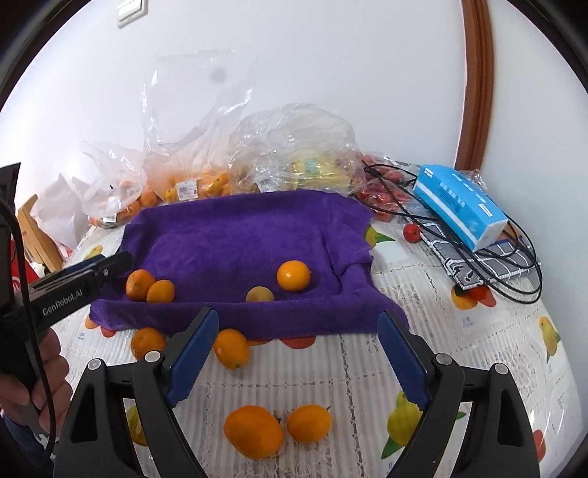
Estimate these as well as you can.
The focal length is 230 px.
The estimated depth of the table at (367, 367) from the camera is 18 cm.
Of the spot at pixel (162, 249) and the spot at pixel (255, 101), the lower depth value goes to the spot at pixel (162, 249).
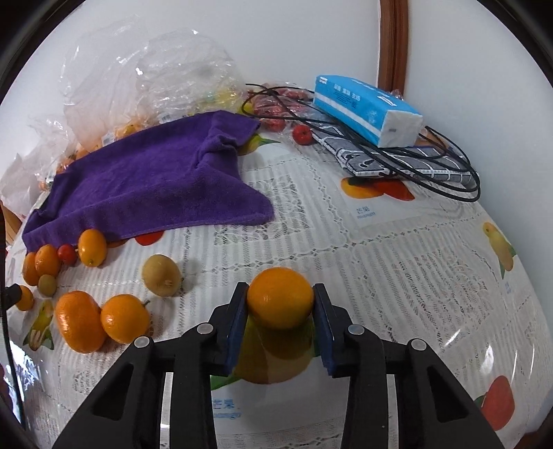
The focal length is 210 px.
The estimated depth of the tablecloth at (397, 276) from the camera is 13 cm.
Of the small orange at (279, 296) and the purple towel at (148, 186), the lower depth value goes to the small orange.
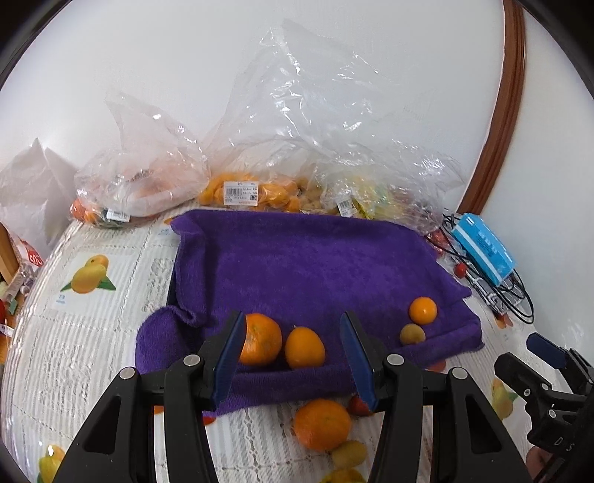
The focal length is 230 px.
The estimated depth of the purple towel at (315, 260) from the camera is 29 cm.
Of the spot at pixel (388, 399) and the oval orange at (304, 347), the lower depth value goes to the spot at pixel (388, 399).
